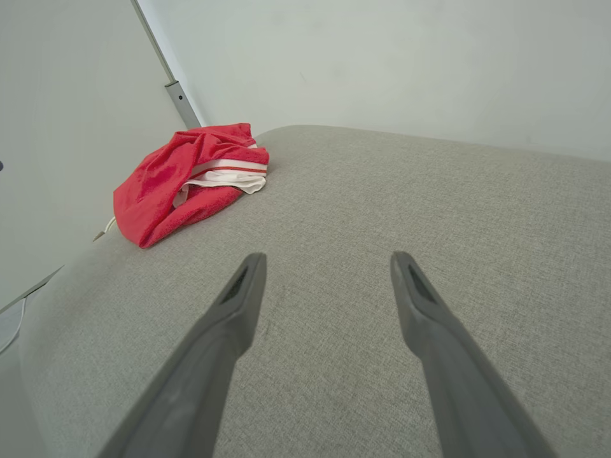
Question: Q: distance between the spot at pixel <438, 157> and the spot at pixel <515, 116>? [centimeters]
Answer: 20.6 cm

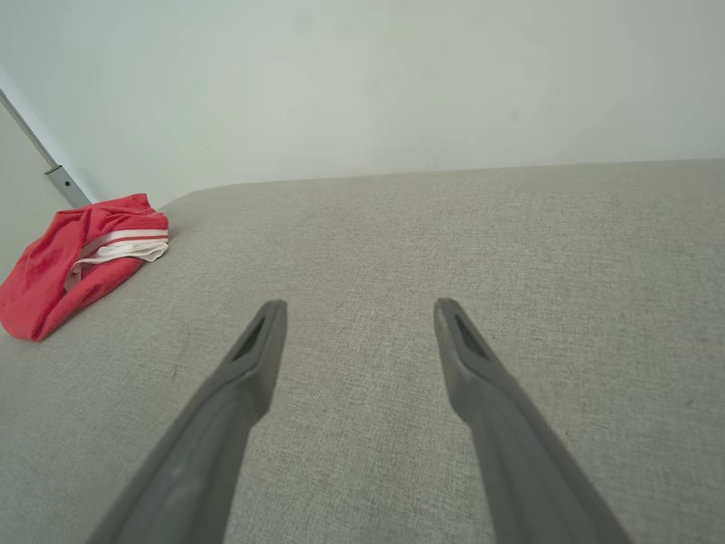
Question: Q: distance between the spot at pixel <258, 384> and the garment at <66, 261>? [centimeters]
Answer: 38.5 cm

